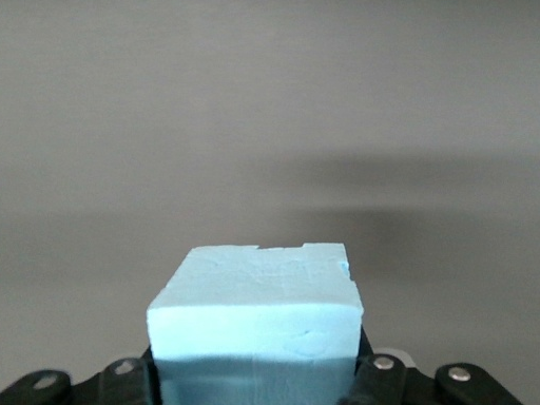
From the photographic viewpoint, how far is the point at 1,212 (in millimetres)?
402

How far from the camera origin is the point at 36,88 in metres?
0.37

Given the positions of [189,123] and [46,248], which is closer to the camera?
[189,123]

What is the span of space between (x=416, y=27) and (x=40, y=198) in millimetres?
373

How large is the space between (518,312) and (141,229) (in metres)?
0.37

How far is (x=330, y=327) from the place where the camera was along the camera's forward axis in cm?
11.1

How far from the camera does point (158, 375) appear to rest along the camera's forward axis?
0.12 metres

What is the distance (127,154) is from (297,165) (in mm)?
156

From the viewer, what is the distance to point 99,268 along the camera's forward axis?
1.343ft

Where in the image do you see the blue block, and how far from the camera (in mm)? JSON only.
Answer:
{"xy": [257, 328], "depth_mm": 111}

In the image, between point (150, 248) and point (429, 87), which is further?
point (150, 248)

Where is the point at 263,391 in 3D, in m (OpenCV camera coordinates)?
(-0.002, 0.053, 0.116)

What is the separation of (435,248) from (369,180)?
9.1cm

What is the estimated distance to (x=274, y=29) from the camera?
0.34 metres

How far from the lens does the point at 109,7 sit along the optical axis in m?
0.35

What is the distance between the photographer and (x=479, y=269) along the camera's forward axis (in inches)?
14.97

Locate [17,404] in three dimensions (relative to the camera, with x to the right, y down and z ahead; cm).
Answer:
(-6.0, 4.8, 10.2)

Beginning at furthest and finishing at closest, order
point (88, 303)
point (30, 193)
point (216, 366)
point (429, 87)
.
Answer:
point (88, 303) → point (30, 193) → point (429, 87) → point (216, 366)
